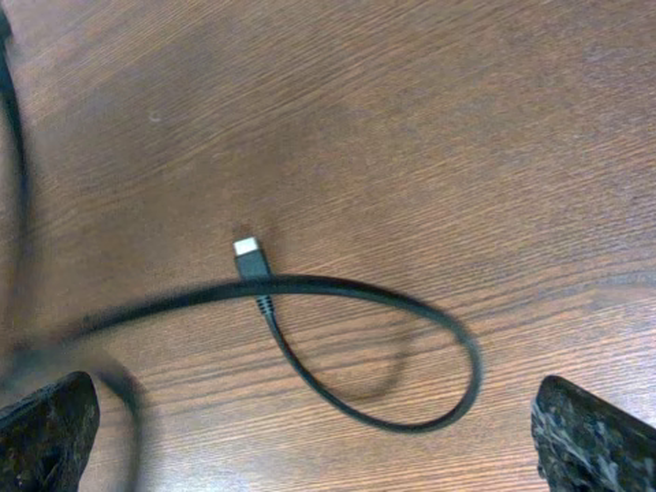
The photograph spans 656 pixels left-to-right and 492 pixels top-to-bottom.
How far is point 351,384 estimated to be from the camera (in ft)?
0.93

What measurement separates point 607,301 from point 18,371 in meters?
0.45

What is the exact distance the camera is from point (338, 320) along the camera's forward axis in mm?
287

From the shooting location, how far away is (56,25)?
38.1 cm

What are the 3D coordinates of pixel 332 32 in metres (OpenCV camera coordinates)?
(0.003, -0.143, 0.295)

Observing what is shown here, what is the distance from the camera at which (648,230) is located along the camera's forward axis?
0.765 ft

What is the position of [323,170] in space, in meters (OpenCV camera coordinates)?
(-0.003, -0.050, 0.294)

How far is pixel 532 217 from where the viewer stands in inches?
9.90

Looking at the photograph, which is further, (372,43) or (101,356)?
(101,356)

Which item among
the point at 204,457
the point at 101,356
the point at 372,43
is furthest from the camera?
the point at 101,356

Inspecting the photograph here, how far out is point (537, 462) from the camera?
9.70 inches

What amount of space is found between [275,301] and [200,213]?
8.8 cm

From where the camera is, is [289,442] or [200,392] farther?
[200,392]

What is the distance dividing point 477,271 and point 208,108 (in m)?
0.22

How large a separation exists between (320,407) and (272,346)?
51 mm

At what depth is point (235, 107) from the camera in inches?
12.49

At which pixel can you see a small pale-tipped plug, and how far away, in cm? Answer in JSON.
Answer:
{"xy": [246, 253], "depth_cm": 31.0}

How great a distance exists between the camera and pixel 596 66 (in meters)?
0.24
